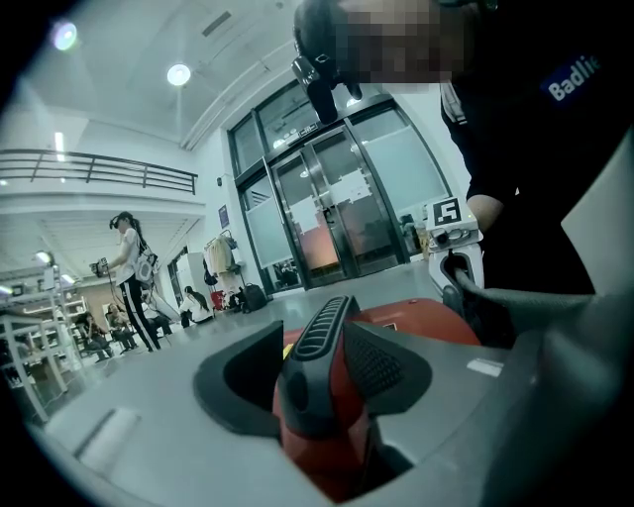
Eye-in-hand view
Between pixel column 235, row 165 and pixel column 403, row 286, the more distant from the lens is pixel column 235, row 165.
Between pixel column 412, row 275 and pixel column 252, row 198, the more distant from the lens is pixel column 252, row 198.
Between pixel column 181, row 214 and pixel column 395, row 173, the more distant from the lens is pixel column 181, row 214.
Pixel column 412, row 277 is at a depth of 1.32m.
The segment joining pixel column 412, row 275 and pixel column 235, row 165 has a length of 4.01m.
